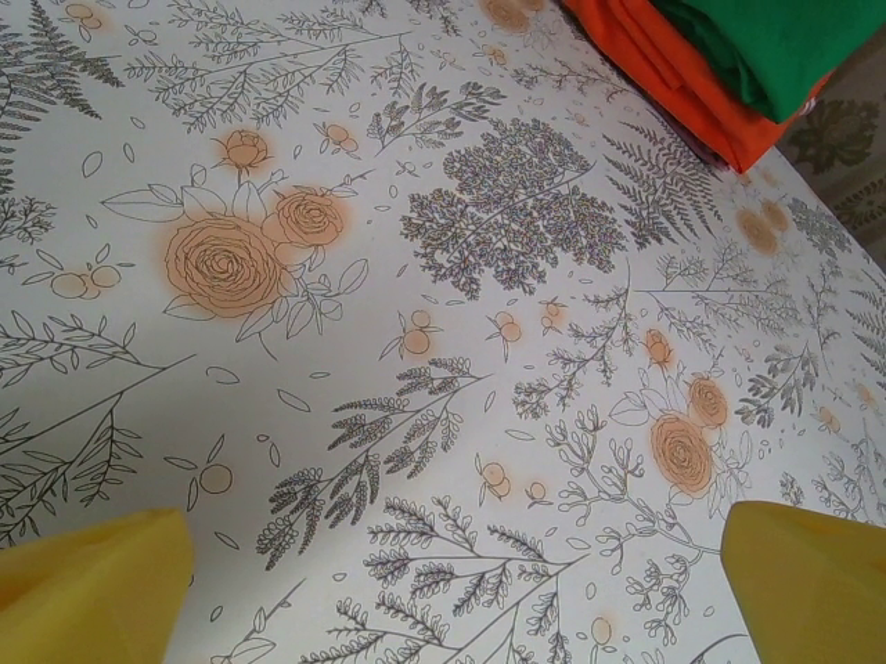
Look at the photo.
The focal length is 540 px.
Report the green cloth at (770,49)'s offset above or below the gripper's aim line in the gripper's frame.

Move 8.6 centimetres up.

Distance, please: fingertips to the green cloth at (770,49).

37.6 centimetres, roughly.

